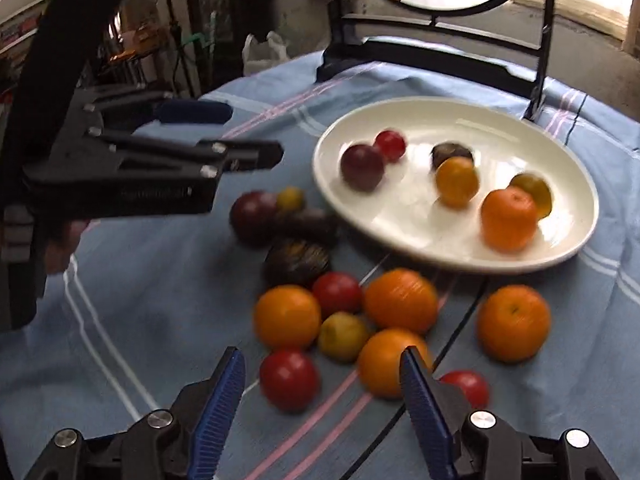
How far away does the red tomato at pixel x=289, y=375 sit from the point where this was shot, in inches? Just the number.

6.4

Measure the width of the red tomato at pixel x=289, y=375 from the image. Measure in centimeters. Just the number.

3.2

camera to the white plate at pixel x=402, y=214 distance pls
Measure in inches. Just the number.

10.2

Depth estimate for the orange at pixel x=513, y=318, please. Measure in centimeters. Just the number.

16.2

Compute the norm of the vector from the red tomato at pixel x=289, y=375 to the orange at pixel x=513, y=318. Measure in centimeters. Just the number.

12.2

